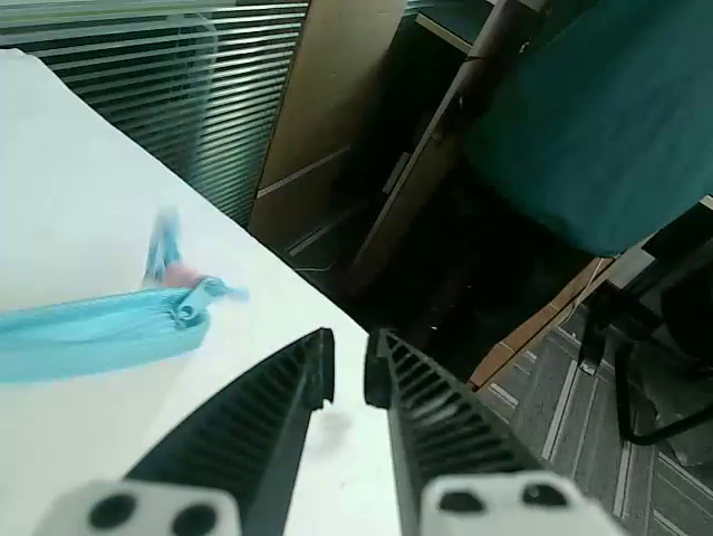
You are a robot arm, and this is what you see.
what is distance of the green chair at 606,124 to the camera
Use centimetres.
about 84.4 centimetres
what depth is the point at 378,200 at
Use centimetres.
about 225.6 centimetres
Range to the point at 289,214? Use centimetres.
about 167.9 centimetres
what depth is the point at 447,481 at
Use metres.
about 0.084 metres
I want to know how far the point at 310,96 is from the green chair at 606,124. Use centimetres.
about 74.0 centimetres
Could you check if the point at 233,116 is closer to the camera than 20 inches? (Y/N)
N
